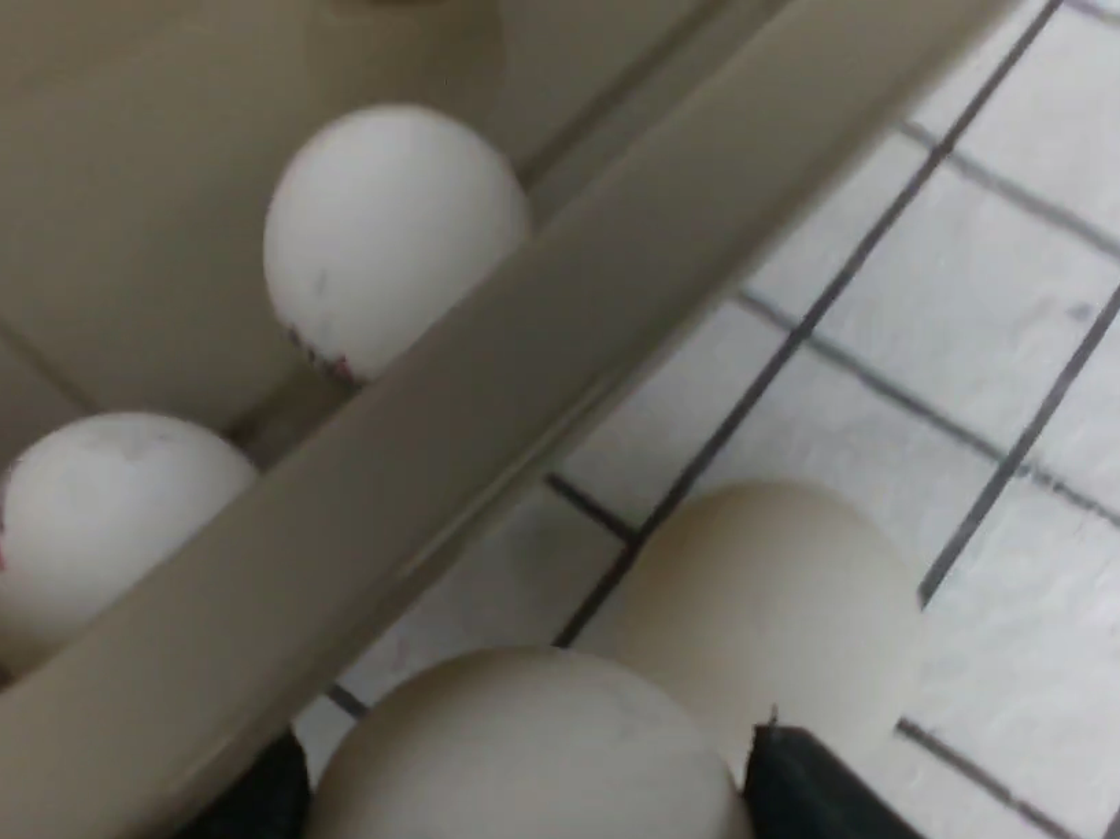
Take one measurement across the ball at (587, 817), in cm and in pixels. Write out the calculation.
Real size ≈ 3.6 cm
Edges: (310, 817), (747, 817)
Apparent size = 747 − 310 = 437 px
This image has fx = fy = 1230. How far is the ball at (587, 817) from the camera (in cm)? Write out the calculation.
Distance from the camera = focal length × real size / apparent size = 1230 × 3.6 / 437 = 10.1 cm
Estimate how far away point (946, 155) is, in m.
0.21
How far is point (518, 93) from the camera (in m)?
0.22
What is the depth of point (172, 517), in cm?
14.6
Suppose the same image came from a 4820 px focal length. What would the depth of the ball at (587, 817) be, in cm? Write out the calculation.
Distance from the camera = focal length × real size / apparent size = 4820 × 3.6 / 437 = 39.7 cm
